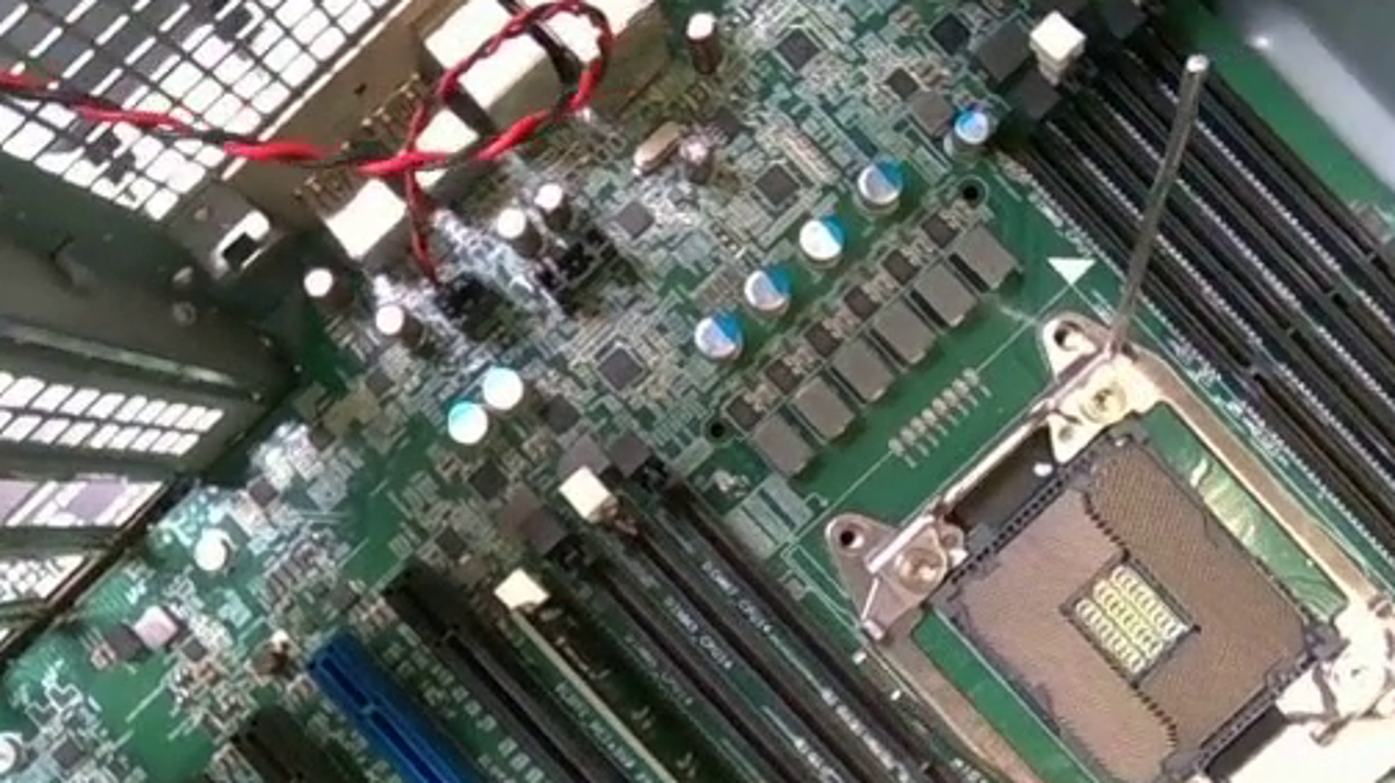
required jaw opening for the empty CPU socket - 6 centimetres.
